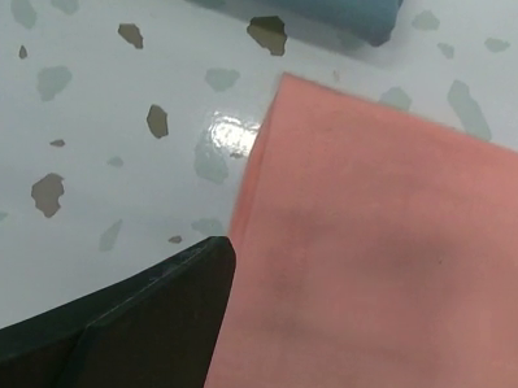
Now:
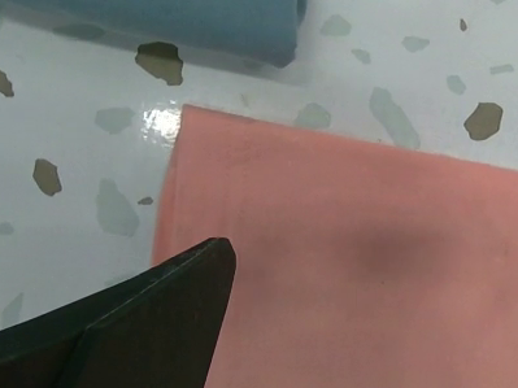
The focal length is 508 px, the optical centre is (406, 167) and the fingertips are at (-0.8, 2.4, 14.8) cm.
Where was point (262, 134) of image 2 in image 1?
[348, 107]
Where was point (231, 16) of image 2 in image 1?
out of view
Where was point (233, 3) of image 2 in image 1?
out of view
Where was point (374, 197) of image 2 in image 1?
[442, 181]
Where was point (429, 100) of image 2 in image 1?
[503, 98]
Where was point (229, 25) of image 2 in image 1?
[339, 0]
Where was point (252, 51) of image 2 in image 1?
[352, 27]
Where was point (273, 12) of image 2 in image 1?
out of view
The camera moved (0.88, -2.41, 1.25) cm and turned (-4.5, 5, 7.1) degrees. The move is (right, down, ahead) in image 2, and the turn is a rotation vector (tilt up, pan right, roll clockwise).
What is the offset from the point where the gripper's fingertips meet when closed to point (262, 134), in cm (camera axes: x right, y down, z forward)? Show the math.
Match in image 1: (348, 107)
Lens distortion: small
Without the rotation = (348, 107) rotated by (4.5, -5, -7.1) degrees = (292, 76)
Shift in y = 76 − 134 = -58 px
Pixels from centre = 76 − 167 = -91 px
Depth = (focal length × move down − pixels from centre × move ahead) / shift = (508 × (-2.41) − (-91) × 1.25) / (-58) = (-1224.28 − (-113.75)) / (-58) = -1110.53 / (-58) = 19.1 cm
Right of the camera = (x − centre x) × depth / focal length = (262 − 406) × 19.1 / 508 = -5.4 cm
Down from the camera = (y − centre y) × depth / focal length = (134 − 167) × 19.1 / 508 = -1.2 cm
From the fingertips = (right, down, depth) − fingertips = (-5.4, -1.2, 19.1) − (-0.8, 2.4, 14.8) = (-4.6, -3.6, 4.3) cm
Between the fingers? no
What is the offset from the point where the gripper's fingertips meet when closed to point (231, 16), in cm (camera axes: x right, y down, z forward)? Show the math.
Match in image 1: out of view, so can't triangulate
Depth ≈ 16.1 cm
Right of the camera = (x − centre x) × depth / focal length = (231 − 406) × 16.1 / 508 = -5.5 cm
Down from the camera = (y − centre y) × depth / focal length = (16 − 167) × 16.1 / 508 = -4.8 cm
From the fingertips = (right, down, depth) − fingertips = (-5.5, -4.8, 16.1) − (-0.8, 2.4, 14.8) = (-4.7, -7.2, 1.3) cm
Between the fingers? no
